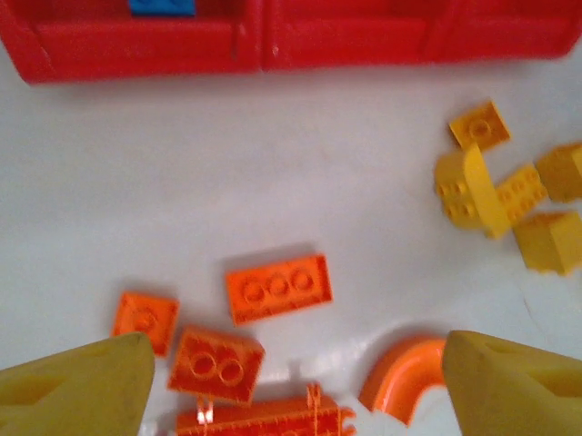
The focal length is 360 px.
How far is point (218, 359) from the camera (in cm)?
20.0
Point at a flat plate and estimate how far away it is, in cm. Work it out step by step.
Position in the image: (278, 288)
Edges: (229, 298), (328, 278)
Size in the image = sqrt((328 - 229)**2 + (298 - 278)**2) = 101 px
Physical size ~ 6.3 cm
Distance = focal length * physical size / size in the image = 360 * 6.3 / 101 = 22.5 cm
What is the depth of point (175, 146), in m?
0.217
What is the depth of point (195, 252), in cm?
21.8
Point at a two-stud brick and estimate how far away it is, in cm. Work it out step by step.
Position in the image: (215, 366)
Edges: (176, 356), (258, 376)
Size in the image = sqrt((258 - 176)**2 + (376 - 356)**2) = 84 px
Physical size ~ 4.7 cm
Distance = focal length * physical size / size in the image = 360 * 4.7 / 84 = 20.1 cm
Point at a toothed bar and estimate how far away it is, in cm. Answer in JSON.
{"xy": [273, 420], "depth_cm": 20.3}
